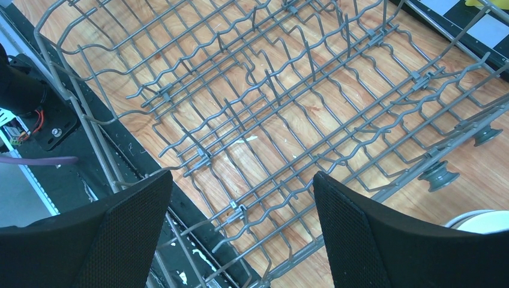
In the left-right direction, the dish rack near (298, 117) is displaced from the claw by 68 millimetres to the right.
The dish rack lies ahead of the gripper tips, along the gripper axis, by 173 millimetres.
